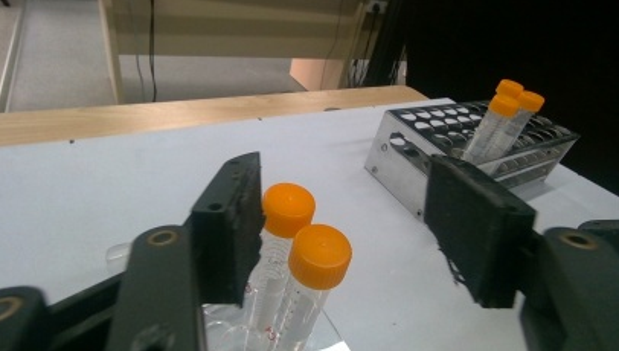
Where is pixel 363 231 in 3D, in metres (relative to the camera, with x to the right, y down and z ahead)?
(0.049, 0.050, 0.298)

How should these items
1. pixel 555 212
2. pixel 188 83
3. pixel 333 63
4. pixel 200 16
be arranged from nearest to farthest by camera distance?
pixel 555 212
pixel 200 16
pixel 333 63
pixel 188 83

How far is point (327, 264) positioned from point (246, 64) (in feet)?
8.210

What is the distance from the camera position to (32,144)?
1.078ft

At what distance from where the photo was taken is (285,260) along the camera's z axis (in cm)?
13.5

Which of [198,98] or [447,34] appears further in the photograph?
[198,98]

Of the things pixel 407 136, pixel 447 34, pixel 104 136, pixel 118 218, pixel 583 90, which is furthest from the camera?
pixel 447 34

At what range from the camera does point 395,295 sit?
0.822 feet

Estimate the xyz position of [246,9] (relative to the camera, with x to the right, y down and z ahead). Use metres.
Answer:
(-0.276, -0.723, 1.438)

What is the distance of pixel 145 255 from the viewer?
0.213ft

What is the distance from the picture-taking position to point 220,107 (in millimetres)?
464

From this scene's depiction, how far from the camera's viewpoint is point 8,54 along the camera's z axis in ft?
5.961

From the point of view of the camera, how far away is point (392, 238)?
0.978 ft

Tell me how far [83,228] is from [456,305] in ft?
0.937

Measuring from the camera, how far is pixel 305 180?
340mm

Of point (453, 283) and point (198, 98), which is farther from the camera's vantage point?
point (198, 98)

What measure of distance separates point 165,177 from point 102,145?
0.077 m

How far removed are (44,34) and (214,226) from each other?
281.3 centimetres

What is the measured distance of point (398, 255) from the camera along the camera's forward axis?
0.928 ft

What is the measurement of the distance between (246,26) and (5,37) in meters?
1.610

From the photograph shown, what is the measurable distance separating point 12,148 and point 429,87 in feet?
4.609

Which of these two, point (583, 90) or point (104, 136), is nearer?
point (104, 136)

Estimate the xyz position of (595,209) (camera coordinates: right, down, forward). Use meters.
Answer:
(0.355, 0.043, 0.406)
